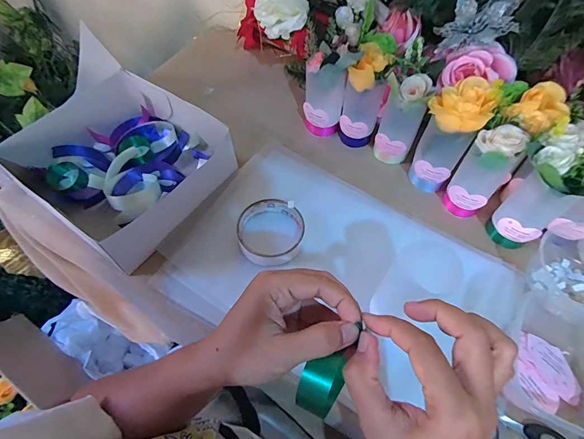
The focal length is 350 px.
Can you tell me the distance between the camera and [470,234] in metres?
0.447

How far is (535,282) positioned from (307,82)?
1.238 feet

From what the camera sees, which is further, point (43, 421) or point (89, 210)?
point (89, 210)

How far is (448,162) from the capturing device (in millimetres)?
449

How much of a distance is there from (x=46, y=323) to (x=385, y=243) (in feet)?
2.571

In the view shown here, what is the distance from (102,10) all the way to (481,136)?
968mm

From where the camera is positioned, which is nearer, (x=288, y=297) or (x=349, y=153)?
(x=288, y=297)

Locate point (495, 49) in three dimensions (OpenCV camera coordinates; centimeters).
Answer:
(23.3, -19.4, 40.0)

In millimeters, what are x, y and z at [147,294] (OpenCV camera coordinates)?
(-166, 86, 400)

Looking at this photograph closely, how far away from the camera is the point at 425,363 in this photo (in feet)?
0.652

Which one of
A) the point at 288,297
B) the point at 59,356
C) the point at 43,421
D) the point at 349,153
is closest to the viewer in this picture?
the point at 288,297

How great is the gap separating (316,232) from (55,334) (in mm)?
700

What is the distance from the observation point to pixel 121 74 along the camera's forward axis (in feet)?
1.614

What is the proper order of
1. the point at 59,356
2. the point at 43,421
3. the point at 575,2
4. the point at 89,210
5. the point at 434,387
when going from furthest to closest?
the point at 59,356
the point at 89,210
the point at 575,2
the point at 43,421
the point at 434,387

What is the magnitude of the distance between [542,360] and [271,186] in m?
0.359

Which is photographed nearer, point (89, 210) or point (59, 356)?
point (89, 210)

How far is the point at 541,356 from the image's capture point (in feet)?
1.175

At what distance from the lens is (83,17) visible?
0.937 m

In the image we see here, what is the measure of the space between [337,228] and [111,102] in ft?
1.205

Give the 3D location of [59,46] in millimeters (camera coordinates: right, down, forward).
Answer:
(-720, -534, 1080)

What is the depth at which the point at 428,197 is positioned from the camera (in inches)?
18.91

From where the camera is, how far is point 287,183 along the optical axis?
0.481 meters

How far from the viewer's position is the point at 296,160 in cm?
51.0
